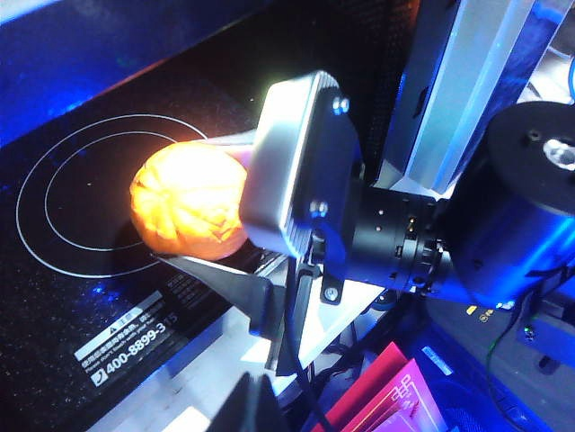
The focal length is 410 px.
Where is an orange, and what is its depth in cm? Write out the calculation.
Position in the image: (186, 189)
Endpoints: (187, 142), (188, 255)
Apparent size = sqrt((188 - 187)^2 + (255 - 142)^2) = 113 px
True size ≈ 6.6 cm
Distance from the camera = focal length * true size / apparent size = 410 * 6.6 / 113 = 23.9 cm
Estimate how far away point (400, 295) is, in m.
0.677
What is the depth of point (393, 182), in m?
0.355
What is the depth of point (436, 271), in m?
0.206
